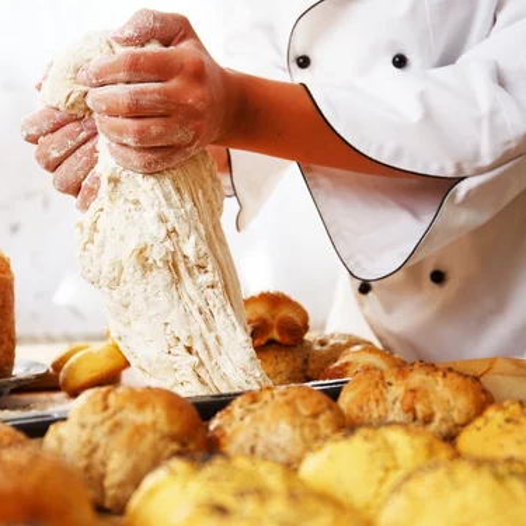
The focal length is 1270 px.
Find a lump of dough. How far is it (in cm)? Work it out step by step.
Pixel: (162, 261)
Edge pixels: (72, 48), (218, 390)
Size in pixels = √((218 − 72)² + (390 − 48)²) = 372 px
Physical size ≈ 31.6 cm
Distance from the camera = focal length × physical size / size in pixels = 1270 × 31.6 / 372 = 107.9 cm
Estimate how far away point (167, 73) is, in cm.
101.4
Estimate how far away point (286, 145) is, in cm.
113.6
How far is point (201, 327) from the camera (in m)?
1.07
